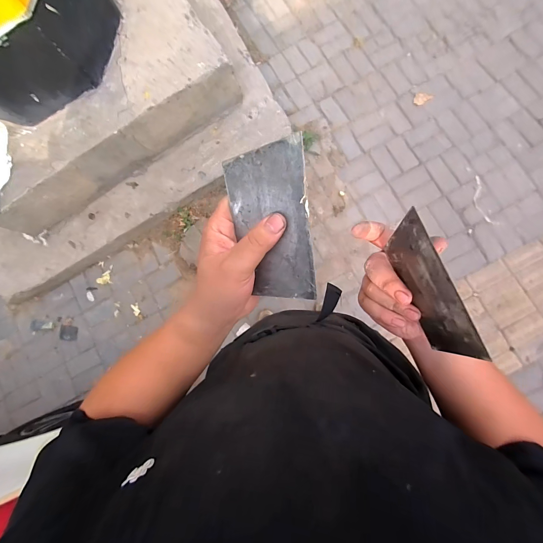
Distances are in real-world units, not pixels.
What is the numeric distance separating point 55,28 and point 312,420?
1.447 meters

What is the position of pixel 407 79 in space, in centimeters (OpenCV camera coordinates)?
(72.6, -103.0, 155.4)

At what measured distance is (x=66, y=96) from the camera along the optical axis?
3.947 ft

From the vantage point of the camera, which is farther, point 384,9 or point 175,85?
point 384,9

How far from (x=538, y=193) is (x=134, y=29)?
2031 millimetres

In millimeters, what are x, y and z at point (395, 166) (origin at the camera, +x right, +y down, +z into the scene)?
(632, -537, 1477)

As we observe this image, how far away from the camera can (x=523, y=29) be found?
1531 mm

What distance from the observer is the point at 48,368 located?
59.78 inches

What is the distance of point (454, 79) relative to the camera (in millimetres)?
1541

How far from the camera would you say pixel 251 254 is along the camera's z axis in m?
0.240

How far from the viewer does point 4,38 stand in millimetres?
914

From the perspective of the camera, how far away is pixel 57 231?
1491mm

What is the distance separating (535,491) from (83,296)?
1.788 meters

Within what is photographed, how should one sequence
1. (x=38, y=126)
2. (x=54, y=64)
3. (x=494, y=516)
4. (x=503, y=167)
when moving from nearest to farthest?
(x=494, y=516) < (x=54, y=64) < (x=38, y=126) < (x=503, y=167)

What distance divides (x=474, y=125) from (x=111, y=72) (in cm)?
174.0

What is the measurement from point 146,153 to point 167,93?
0.273 meters

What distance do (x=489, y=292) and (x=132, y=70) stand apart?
6.241ft

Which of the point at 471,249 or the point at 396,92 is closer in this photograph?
the point at 471,249

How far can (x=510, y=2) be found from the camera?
5.092ft

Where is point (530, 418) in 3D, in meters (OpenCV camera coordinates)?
(0.281, 0.160, 0.315)

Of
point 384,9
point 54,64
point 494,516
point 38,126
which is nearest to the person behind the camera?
point 494,516

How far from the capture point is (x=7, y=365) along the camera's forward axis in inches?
62.86
